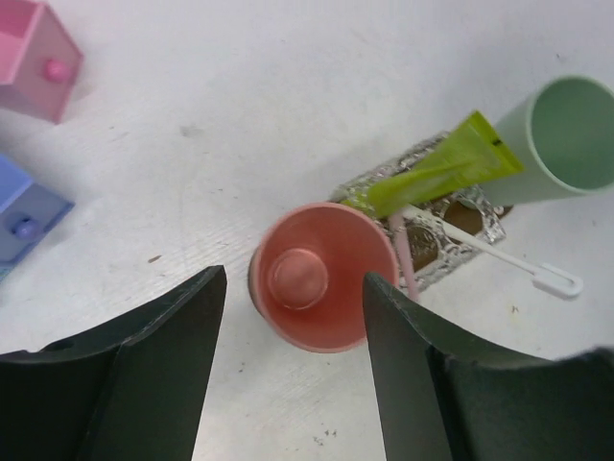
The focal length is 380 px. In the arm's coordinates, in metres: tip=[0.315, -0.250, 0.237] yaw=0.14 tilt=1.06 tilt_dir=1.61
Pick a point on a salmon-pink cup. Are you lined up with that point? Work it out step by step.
Salmon-pink cup: pixel (312, 259)
Going straight down, the gripper lands at: (264, 289)
Gap right in the picture: about 0.043 m
Gap up in the picture: about 0.028 m
Picture right, in the arm's axes = (cos(yaw), sin(yaw)) = (cos(0.14), sin(0.14)) = (0.990, 0.140)
Picture up, in the arm's axes = (-sin(yaw), cos(yaw)) = (-0.140, 0.990)
Move = gap right * picture right + gap up * picture up = 0.043 * (0.990, 0.140) + 0.028 * (-0.140, 0.990) = (0.039, 0.034) m
Goal = tip + move = (0.315, -0.250) + (0.039, 0.034) = (0.354, -0.216) m
Distance to move = sqrt(0.039^2 + 0.034^2) = 0.052 m
Lined up (within 0.02 m)? 0.052 >= 0.02, so no
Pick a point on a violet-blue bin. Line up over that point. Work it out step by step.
Violet-blue bin: pixel (31, 208)
Going straight down, the gripper lands at: (264, 289)
Gap right in the picture: about -0.189 m
Gap up in the picture: about 0.060 m
Picture right, in the arm's axes = (cos(yaw), sin(yaw)) = (cos(0.14), sin(0.14)) = (0.990, 0.140)
Picture up, in the arm's axes = (-sin(yaw), cos(yaw)) = (-0.140, 0.990)
Move = gap right * picture right + gap up * picture up = -0.189 * (0.990, 0.140) + 0.060 * (-0.140, 0.990) = (-0.196, 0.033) m
Goal = tip + move = (0.315, -0.250) + (-0.196, 0.033) = (0.119, -0.217) m
Distance to move = sqrt((-0.196)^2 + 0.033^2) = 0.199 m
Lined up already (within 0.02 m)? 0.199 >= 0.02, so no
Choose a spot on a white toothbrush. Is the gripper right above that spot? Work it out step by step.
White toothbrush: pixel (553, 280)
Going straight down, the gripper lands at: (264, 289)
Gap right in the picture: about 0.185 m
Gap up in the picture: about 0.005 m
Picture right, in the arm's axes = (cos(yaw), sin(yaw)) = (cos(0.14), sin(0.14)) = (0.990, 0.140)
Picture up, in the arm's axes = (-sin(yaw), cos(yaw)) = (-0.140, 0.990)
Move = gap right * picture right + gap up * picture up = 0.185 * (0.990, 0.140) + 0.005 * (-0.140, 0.990) = (0.182, 0.031) m
Goal = tip + move = (0.315, -0.250) + (0.182, 0.031) = (0.497, -0.219) m
Distance to move = sqrt(0.182^2 + 0.031^2) = 0.185 m
Lined up (within 0.02 m)? 0.185 >= 0.02, so no
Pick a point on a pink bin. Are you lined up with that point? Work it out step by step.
Pink bin: pixel (41, 60)
Going straight down, the gripper lands at: (264, 289)
Gap right in the picture: about -0.189 m
Gap up in the picture: about 0.181 m
Picture right, in the arm's axes = (cos(yaw), sin(yaw)) = (cos(0.14), sin(0.14)) = (0.990, 0.140)
Picture up, in the arm's axes = (-sin(yaw), cos(yaw)) = (-0.140, 0.990)
Move = gap right * picture right + gap up * picture up = -0.189 * (0.990, 0.140) + 0.181 * (-0.140, 0.990) = (-0.212, 0.153) m
Goal = tip + move = (0.315, -0.250) + (-0.212, 0.153) = (0.103, -0.097) m
Distance to move = sqrt((-0.212)^2 + 0.153^2) = 0.261 m
Lined up (within 0.02 m)? 0.261 >= 0.02, so no
